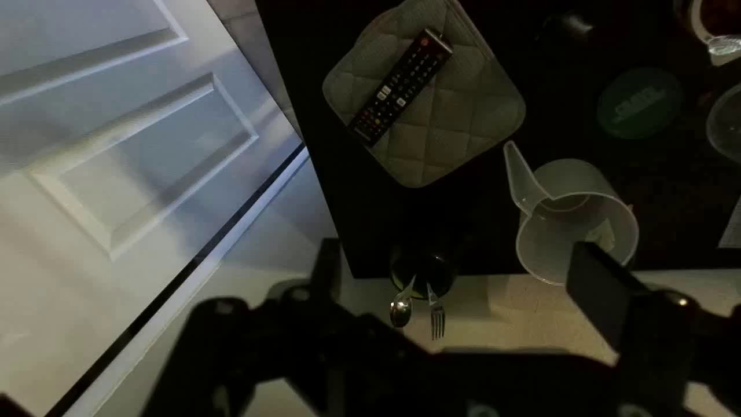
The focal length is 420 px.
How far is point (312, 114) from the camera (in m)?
0.60
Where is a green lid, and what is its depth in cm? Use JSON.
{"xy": [639, 103], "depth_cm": 49.4}
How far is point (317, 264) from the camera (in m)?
0.14
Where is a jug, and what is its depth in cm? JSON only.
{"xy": [541, 246], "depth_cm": 55.7}
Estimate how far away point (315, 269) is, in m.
0.13
